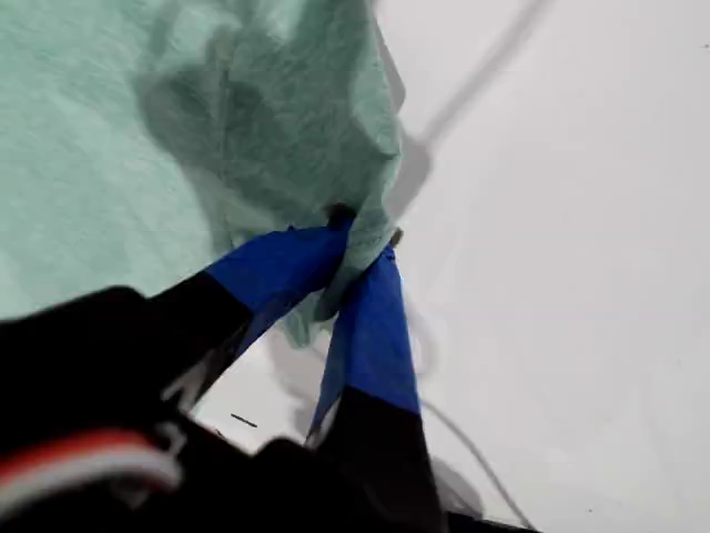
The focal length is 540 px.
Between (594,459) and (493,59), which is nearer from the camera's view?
(493,59)

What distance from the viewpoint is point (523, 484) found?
0.279 m

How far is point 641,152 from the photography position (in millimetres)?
180

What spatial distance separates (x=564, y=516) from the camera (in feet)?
0.930

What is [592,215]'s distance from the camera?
19.5 centimetres

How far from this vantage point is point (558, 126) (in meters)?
0.182

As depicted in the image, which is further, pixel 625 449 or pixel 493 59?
pixel 625 449

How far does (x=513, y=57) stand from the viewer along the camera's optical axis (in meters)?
0.175

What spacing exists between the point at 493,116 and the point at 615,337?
10.4 centimetres

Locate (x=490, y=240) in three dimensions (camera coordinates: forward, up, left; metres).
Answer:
(0.211, 0.010, -0.054)

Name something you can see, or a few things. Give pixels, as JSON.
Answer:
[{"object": "t-shirt", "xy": [112, 132]}]

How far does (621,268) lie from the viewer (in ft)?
0.666

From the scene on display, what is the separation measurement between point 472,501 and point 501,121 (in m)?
0.208

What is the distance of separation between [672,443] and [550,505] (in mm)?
72

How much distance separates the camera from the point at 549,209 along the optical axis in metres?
0.198

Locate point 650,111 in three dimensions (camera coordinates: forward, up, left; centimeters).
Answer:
(17.3, 4.9, -9.4)

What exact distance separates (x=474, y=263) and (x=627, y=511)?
0.158 m
